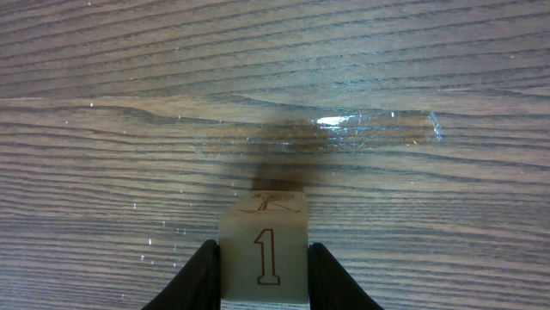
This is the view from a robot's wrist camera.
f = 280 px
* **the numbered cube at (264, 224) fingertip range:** 16mm
